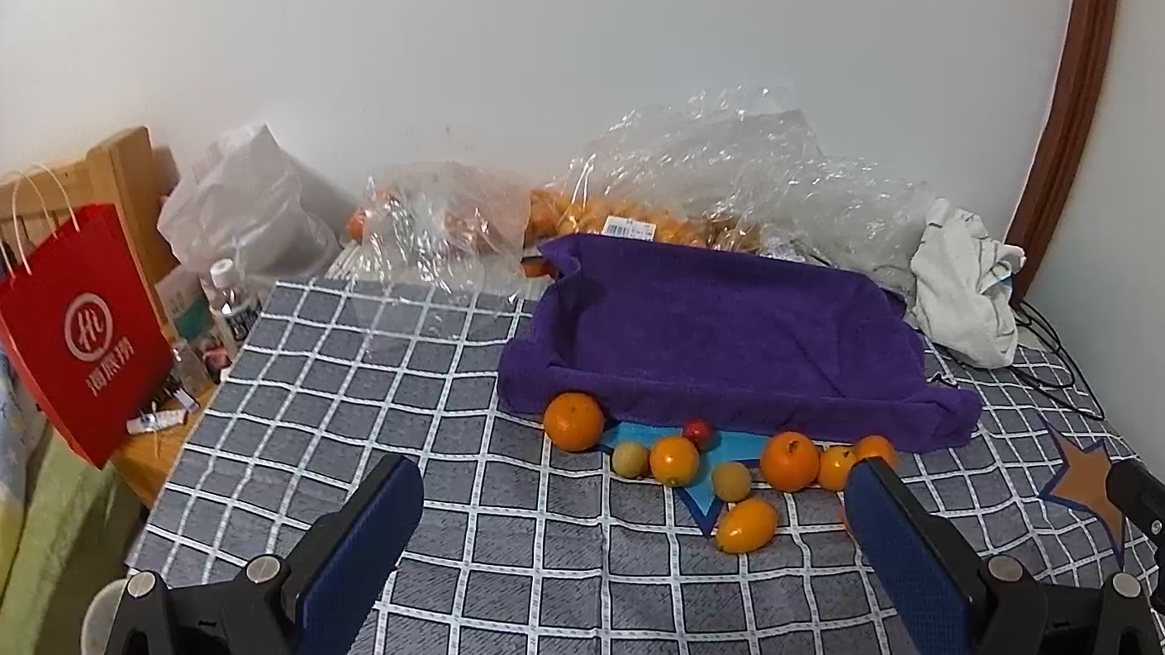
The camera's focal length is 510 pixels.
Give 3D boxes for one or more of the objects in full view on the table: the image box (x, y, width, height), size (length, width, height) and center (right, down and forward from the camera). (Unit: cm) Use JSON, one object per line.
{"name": "orange fruit", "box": [714, 497, 63, 56], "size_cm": [3.7, 2.7, 2.2], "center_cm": [9.7, 12.6, 28.6]}
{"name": "orange fruit", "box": [649, 435, 51, 52], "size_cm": [3.1, 2.4, 2.2], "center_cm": [5.8, 9.2, 32.5]}
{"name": "orange fruit", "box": [759, 432, 61, 61], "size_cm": [3.8, 2.8, 3.0], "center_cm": [13.9, 9.7, 31.9]}
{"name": "orange fruit", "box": [544, 392, 61, 60], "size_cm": [3.9, 2.9, 2.6], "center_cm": [-0.6, 6.7, 34.6]}

